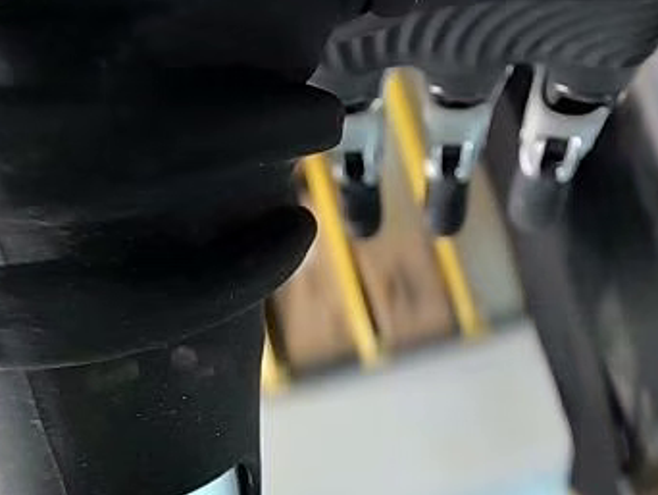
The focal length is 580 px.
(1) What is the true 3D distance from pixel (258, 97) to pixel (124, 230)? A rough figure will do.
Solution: 0.02 meters
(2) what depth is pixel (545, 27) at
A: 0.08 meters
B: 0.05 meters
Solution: A
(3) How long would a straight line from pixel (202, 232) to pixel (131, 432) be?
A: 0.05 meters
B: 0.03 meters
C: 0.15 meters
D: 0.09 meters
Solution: B
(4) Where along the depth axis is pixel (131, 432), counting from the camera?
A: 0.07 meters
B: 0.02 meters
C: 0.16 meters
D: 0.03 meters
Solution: A
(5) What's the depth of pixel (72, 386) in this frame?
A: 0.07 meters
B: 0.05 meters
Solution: A
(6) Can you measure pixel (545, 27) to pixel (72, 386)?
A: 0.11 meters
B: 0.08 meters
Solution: B
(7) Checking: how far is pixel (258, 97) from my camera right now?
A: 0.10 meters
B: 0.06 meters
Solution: B
